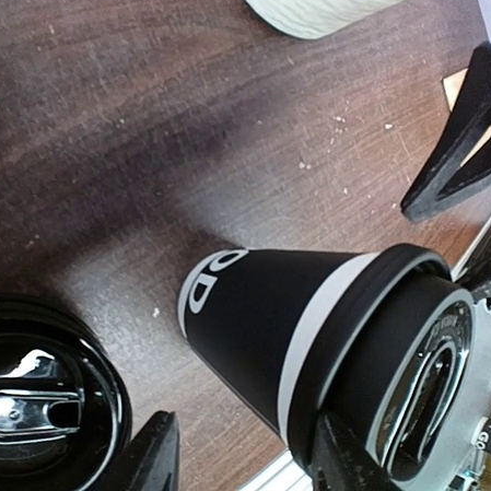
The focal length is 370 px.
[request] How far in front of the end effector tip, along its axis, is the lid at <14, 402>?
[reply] around 13 millimeters
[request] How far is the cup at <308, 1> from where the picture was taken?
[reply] around 165 millimeters
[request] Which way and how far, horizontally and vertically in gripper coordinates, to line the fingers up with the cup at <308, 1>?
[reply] 33 millimeters to the right and 133 millimeters up
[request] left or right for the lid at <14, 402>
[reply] left
